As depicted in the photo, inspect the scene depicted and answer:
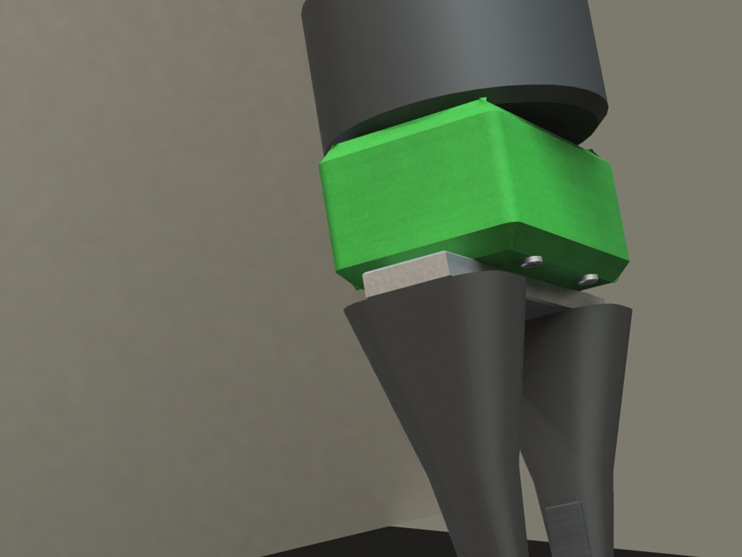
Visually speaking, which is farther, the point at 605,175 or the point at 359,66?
the point at 605,175

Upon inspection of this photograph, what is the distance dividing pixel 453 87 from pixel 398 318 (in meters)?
0.054

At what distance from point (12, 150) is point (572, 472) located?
393.0cm

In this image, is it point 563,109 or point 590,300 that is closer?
point 563,109

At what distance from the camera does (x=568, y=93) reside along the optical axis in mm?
409

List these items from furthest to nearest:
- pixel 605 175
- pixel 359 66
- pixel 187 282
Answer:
pixel 187 282 > pixel 605 175 > pixel 359 66

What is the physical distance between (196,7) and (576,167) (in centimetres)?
435.0

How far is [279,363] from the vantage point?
16.676 feet

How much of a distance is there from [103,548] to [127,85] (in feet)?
3.814

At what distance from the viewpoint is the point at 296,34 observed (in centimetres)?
502.1

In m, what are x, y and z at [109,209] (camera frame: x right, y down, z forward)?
(-0.647, -0.170, 4.511)

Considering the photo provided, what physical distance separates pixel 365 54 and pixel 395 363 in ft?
0.238

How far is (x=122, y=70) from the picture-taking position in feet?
14.785

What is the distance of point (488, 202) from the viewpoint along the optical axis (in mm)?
387

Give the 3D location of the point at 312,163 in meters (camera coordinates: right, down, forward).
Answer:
(-0.164, -0.323, 5.126)

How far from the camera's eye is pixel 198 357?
4814 millimetres

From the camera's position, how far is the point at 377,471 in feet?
18.028

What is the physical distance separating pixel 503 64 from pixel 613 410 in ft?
0.302

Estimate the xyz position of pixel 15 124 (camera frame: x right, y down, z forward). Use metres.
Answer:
(-0.828, -0.359, 4.246)

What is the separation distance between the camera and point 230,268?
4.885m

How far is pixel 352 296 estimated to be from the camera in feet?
17.463

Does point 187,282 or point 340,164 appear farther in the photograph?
point 187,282

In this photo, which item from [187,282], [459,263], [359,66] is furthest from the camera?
[187,282]
